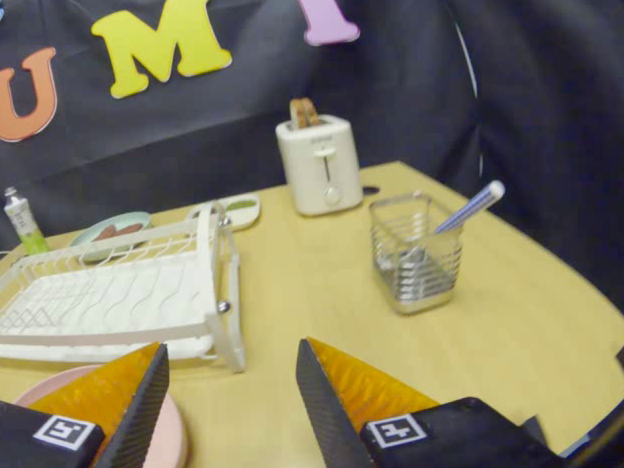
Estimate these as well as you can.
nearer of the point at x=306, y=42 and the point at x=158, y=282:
The point at x=158, y=282
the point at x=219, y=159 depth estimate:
0.80 m
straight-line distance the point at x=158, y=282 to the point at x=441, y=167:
0.88 m
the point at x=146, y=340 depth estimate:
0.23 m
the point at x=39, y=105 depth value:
0.59 m
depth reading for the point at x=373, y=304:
0.34 m
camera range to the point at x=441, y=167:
0.94 m
